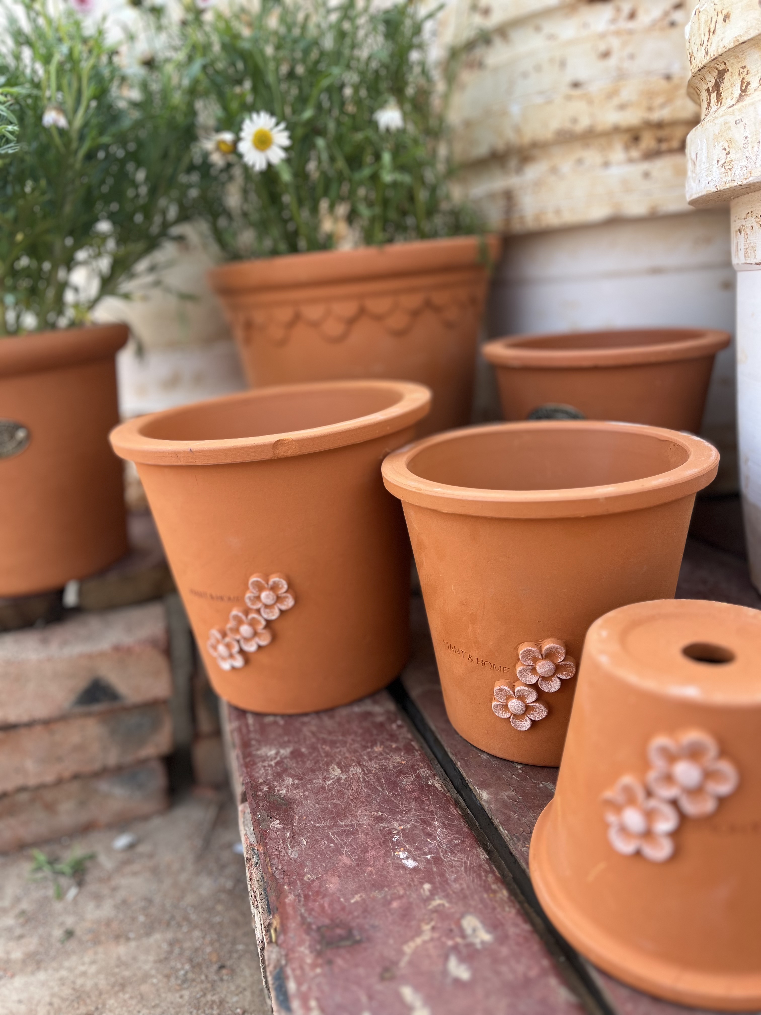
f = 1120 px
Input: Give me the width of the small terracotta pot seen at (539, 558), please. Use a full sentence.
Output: The small terracotta pot seen at (539, 558) is approximately 0.15 metres in width.
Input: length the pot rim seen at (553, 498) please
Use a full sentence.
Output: Based on the photo, the length of the pot rim seen at (553, 498) is estimated at 0.14 metres.
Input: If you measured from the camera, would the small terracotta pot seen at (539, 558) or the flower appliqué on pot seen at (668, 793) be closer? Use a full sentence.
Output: Of the small terracotta pot seen at (539, 558) and the flower appliqué on pot seen at (668, 793), the lower depth value goes to the flower appliqué on pot.
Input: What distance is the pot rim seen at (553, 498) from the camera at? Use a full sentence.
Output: Looking through the camera, the pot rim seen at (553, 498) is about 0.46 metres away.
